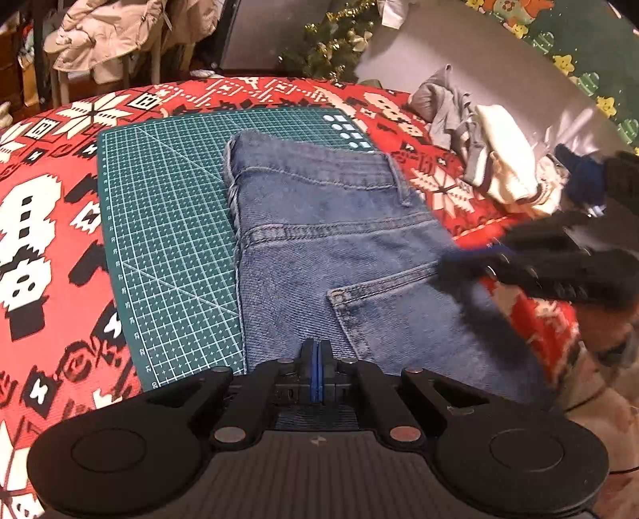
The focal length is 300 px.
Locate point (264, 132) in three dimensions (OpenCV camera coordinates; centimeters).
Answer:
(-5.5, -14.9, 27.3)

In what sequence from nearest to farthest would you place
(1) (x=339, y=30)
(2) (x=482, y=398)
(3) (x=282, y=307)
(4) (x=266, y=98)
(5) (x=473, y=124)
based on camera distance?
1. (2) (x=482, y=398)
2. (3) (x=282, y=307)
3. (4) (x=266, y=98)
4. (5) (x=473, y=124)
5. (1) (x=339, y=30)

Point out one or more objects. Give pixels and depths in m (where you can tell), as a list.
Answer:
- decorated tree [340, 44]: 1.070 m
- red patterned cloth [52, 224]
- green cutting mat [168, 224]: 0.185 m

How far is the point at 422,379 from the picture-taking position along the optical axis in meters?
0.085

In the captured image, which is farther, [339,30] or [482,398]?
[339,30]

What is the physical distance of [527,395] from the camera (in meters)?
0.212

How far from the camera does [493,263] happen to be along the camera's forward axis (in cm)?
16.9

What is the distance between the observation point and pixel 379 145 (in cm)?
33.9

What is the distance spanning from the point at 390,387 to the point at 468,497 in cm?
4.5

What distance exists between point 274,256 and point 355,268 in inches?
2.32

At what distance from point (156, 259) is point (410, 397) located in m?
0.165

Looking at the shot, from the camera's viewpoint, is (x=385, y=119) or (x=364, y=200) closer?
(x=364, y=200)

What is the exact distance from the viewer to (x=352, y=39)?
1046 millimetres

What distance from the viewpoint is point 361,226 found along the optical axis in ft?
0.692

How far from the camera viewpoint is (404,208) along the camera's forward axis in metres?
0.242

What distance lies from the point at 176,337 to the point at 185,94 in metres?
0.286

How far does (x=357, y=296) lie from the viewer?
18.7 centimetres

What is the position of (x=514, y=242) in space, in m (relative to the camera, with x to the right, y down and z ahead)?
(0.127, -0.024, 0.162)
